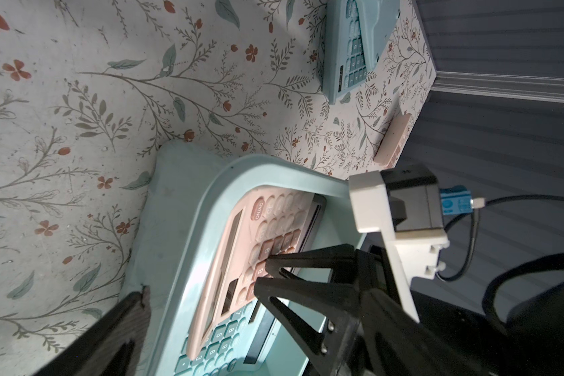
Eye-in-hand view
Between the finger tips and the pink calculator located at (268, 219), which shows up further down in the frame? the finger tips
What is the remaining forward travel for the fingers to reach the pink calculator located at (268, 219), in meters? 0.09
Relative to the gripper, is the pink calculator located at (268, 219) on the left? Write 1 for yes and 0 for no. 0
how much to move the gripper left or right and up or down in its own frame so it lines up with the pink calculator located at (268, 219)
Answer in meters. 0.01 right; 0.03 down
